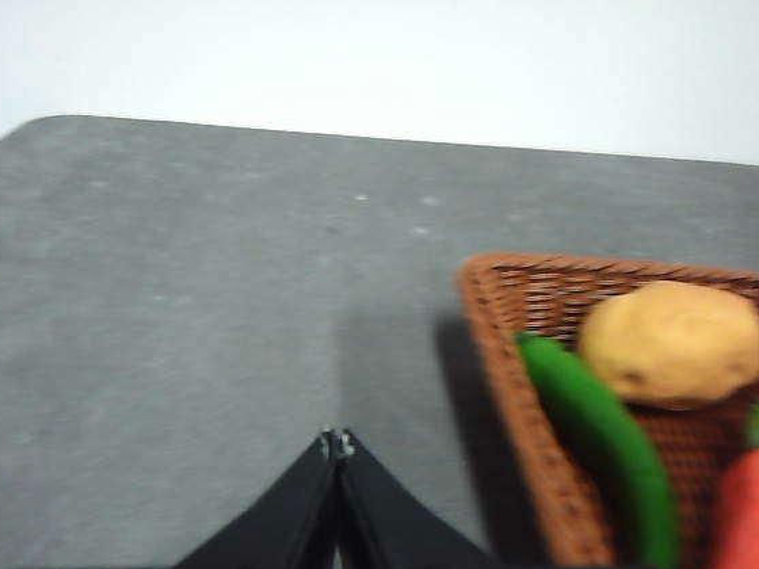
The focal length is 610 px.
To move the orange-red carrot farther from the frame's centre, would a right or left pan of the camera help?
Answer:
left
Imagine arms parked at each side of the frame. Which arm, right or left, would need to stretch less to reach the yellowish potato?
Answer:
right
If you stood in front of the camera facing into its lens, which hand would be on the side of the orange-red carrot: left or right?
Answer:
left
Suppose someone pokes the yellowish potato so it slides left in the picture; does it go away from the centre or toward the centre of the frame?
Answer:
toward the centre
